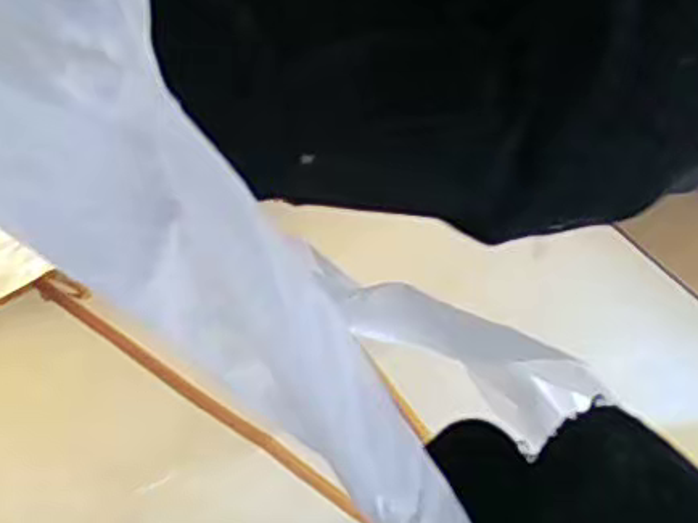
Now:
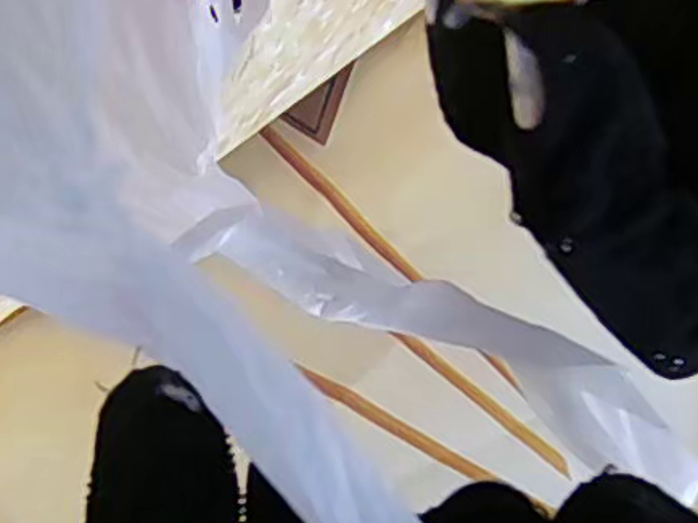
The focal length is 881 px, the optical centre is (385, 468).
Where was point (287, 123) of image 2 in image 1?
hidden
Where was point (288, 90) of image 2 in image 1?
hidden
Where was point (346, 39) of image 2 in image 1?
hidden
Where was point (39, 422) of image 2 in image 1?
out of view
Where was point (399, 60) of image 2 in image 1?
hidden
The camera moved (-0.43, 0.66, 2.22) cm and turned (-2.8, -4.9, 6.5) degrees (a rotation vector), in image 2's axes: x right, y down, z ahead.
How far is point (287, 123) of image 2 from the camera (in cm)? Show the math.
In image 1: hidden, so can't triangulate
Depth by eye ≈ 62.3 cm
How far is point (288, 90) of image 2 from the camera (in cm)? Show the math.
In image 1: hidden, so can't triangulate
Depth by eye ≈ 57.2 cm
